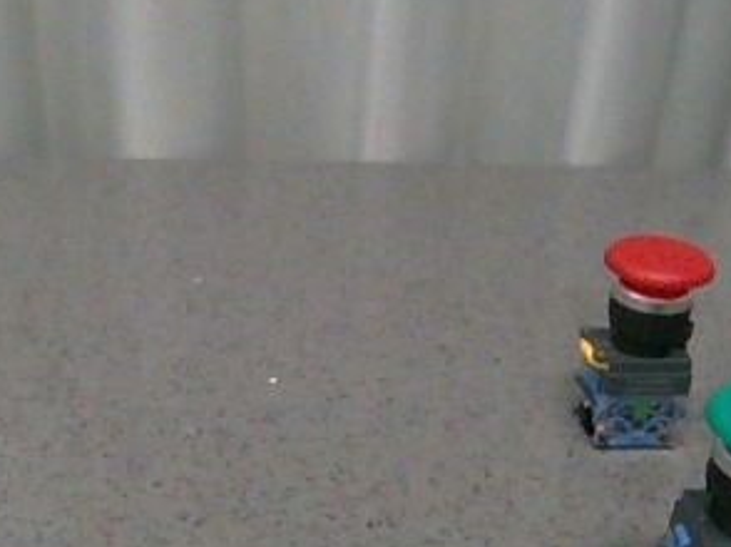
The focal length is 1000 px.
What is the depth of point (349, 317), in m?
0.472
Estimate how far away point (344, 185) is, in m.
0.636
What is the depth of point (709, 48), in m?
0.644
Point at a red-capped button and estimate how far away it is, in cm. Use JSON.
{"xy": [655, 264], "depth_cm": 34.9}
